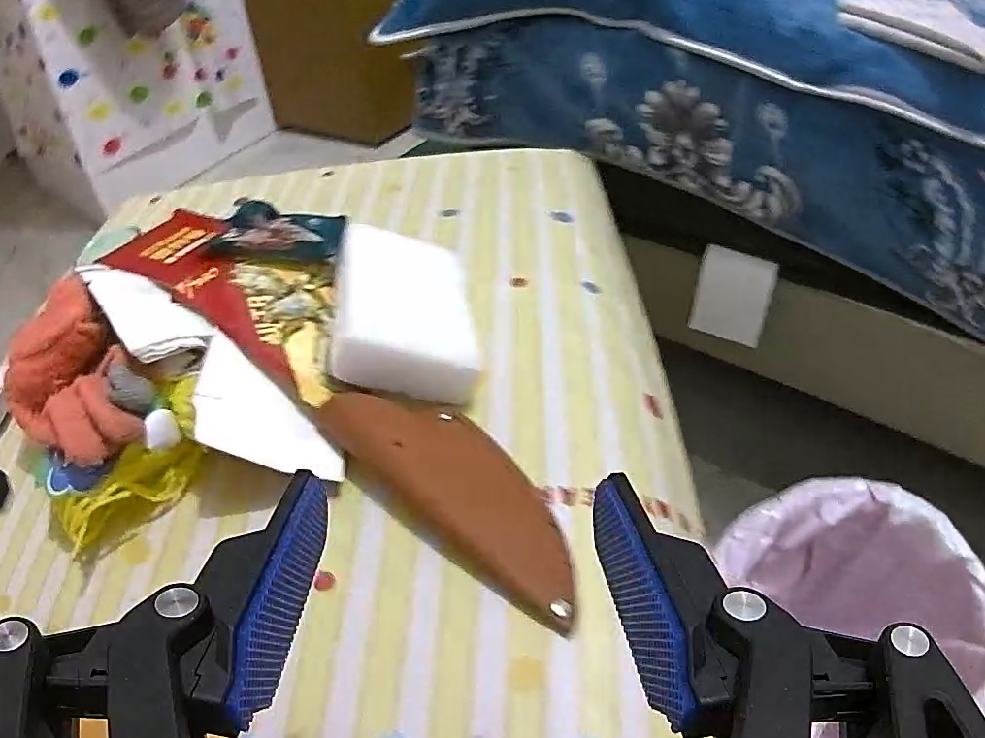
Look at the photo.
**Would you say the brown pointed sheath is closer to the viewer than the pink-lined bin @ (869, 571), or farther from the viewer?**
Closer

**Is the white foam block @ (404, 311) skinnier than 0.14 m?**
Yes

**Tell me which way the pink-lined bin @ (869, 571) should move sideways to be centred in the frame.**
Left

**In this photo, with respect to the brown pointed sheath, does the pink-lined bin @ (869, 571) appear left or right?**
Right

